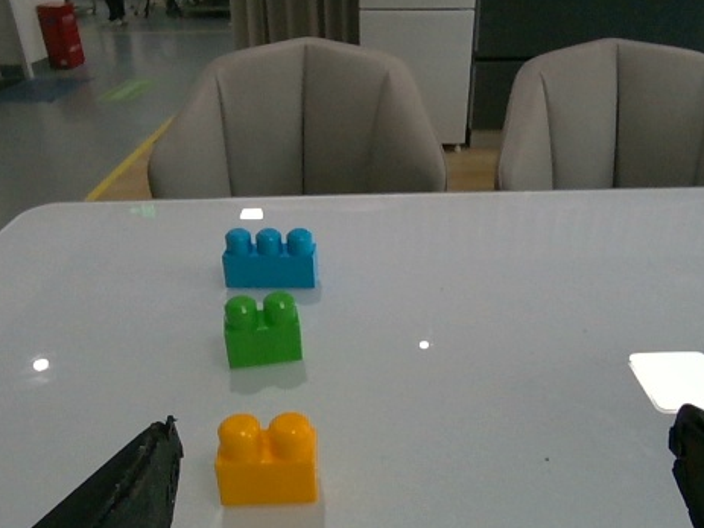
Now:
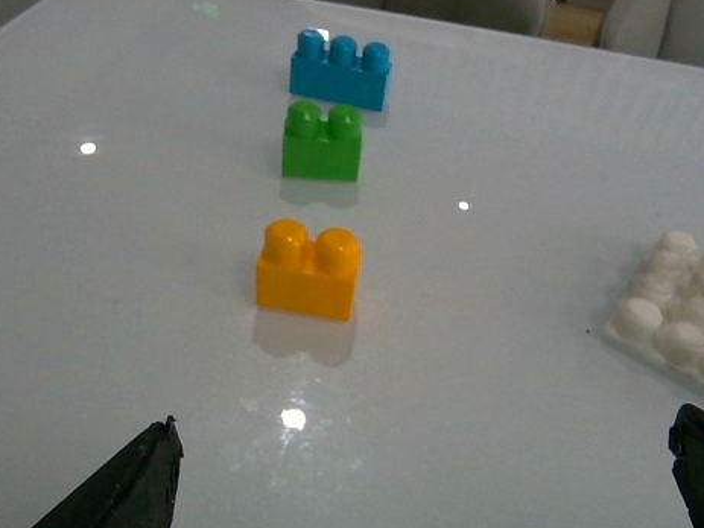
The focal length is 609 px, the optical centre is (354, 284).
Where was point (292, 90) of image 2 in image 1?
[229, 284]
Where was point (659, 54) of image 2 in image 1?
[554, 183]
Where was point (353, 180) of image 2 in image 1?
[298, 358]
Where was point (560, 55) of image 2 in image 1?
[466, 203]
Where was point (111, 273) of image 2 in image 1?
hidden
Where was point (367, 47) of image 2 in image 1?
[290, 234]
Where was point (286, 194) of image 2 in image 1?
[236, 385]
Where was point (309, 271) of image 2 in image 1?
[267, 461]
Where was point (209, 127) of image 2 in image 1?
[153, 334]
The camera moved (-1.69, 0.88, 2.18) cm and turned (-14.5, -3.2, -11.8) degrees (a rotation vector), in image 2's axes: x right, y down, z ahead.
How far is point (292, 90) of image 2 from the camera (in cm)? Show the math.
Match in image 1: (229, 284)
Lens distortion: small
With the camera's turn undone = (229, 284) rotated by (14.5, 3.2, 11.8) degrees = (279, 105)
Disparity in y = 105 - 90 = 15 px
Pixels from centre = 105 - 284 = -179 px
Depth = (focal length · move down - pixels from centre · move ahead) / disparity = (609 · 0.88 - (-179) · 2.18) / 15 = (535.92 - (-390.22)) / 15 = 926.14 / 15 = 61.7 cm
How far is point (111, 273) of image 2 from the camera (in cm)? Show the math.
Match in image 1: hidden, so can't triangulate
Estimated depth ≈ 41.3 cm
